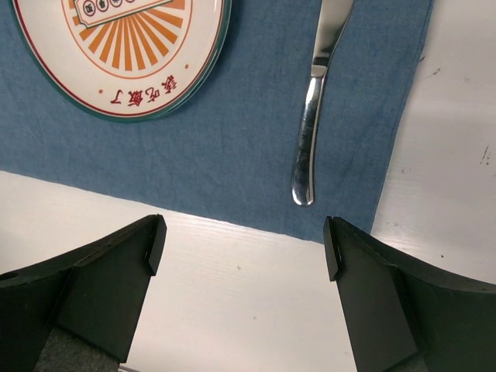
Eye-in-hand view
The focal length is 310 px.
Q1. Sideways, where's the woven cloth at (232,147) compared to the fingertips? Answer in a sentence.
A1. My estimate is 1.4 centimetres left.

Q2. How far does the camera sit from the woven cloth at (232,147)? Tell me briefly.
A2. 26.6 centimetres from the camera.

